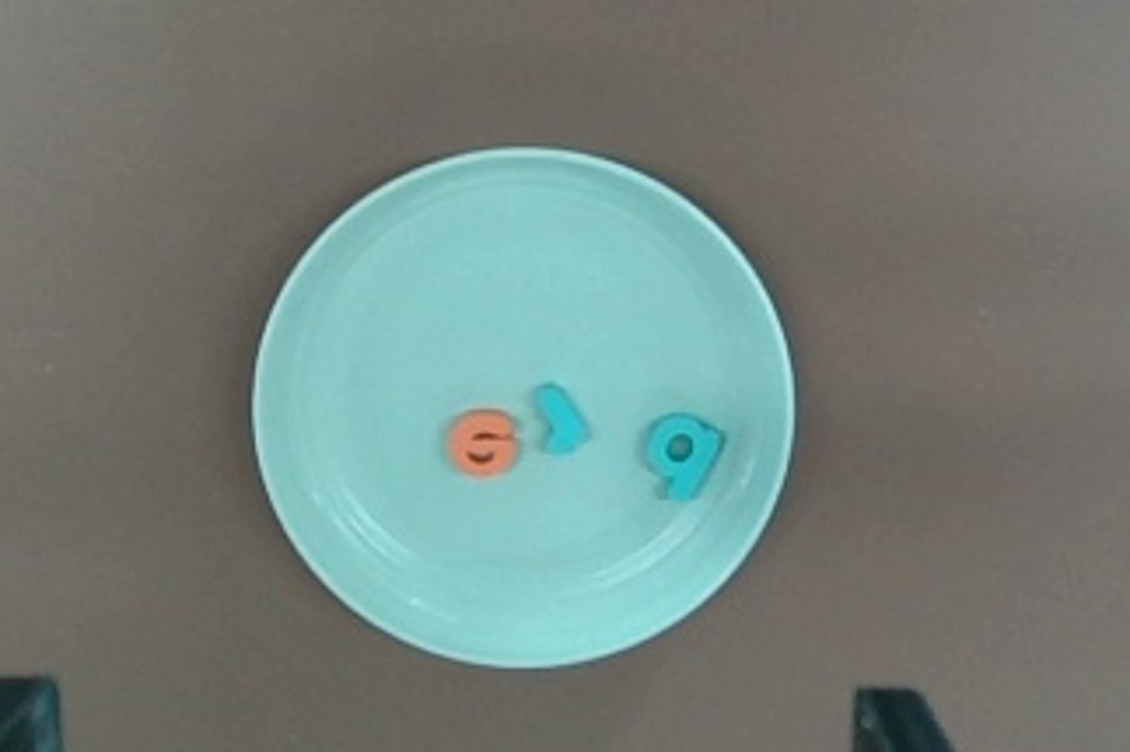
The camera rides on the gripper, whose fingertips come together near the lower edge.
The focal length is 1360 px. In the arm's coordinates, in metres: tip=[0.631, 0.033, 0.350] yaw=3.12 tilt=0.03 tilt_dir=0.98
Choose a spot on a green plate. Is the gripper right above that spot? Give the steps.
Green plate: pixel (554, 292)
Where the gripper would land: (534, 256)
Error right in the image ≈ 0.007 m
Error up in the image ≈ -0.014 m
Image right, in the arm's axes = (cos(yaw), sin(yaw)) = (cos(3.12), sin(3.12)) = (-1.000, 0.022)
Image up, in the arm's axes = (-sin(yaw), cos(yaw)) = (-0.022, -1.000)
Move = error right × image right + error up × image up = 0.007 × (-1.000, 0.022) + (-0.014) × (-0.022, -1.000) = (-0.007, 0.014) m
Target = tip + move = (0.631, 0.033) + (-0.007, 0.014) = (0.624, 0.047) m
Distance to move = √((-0.007)² + 0.014²) = 0.016 m
Lined up (within 0.02 m)? 0.016 < 0.02, so yes
